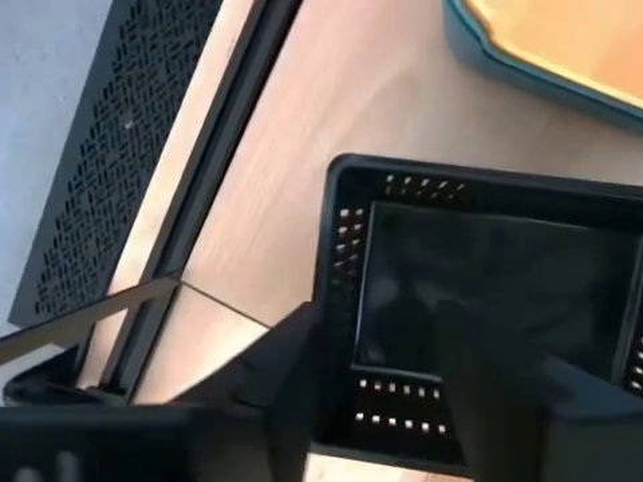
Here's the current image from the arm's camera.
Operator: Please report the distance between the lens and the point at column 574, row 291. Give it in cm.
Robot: Around 20.3cm
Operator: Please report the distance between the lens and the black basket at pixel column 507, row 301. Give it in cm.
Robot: Around 21.0cm
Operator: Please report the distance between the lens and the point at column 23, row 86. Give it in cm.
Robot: Around 122.0cm
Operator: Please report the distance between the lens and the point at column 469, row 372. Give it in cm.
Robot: Around 8.2cm
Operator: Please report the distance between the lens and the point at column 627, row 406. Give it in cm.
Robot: Around 5.5cm
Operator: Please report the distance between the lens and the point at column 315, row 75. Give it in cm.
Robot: Around 24.7cm
